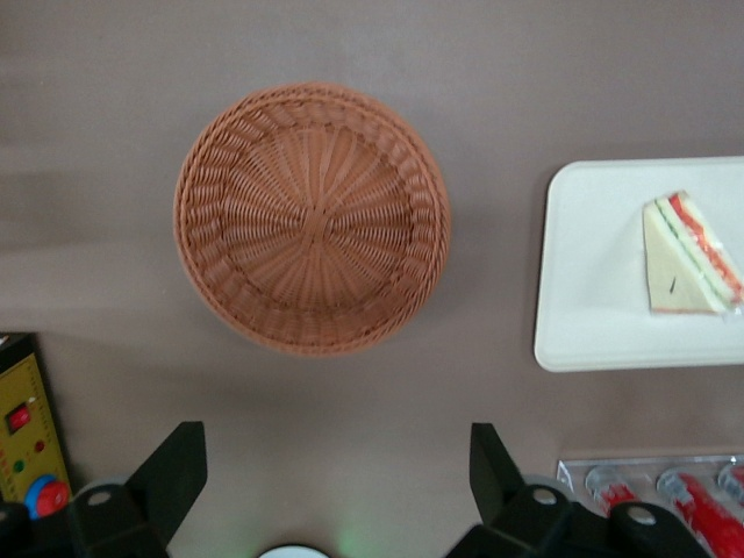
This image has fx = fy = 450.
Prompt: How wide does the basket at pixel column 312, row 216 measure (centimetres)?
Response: 28.7 centimetres

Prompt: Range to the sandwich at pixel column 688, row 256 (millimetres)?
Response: 489 millimetres

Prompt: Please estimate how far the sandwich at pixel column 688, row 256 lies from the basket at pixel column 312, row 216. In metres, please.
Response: 0.417 metres

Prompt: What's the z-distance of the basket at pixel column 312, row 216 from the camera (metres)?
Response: 0.510 metres

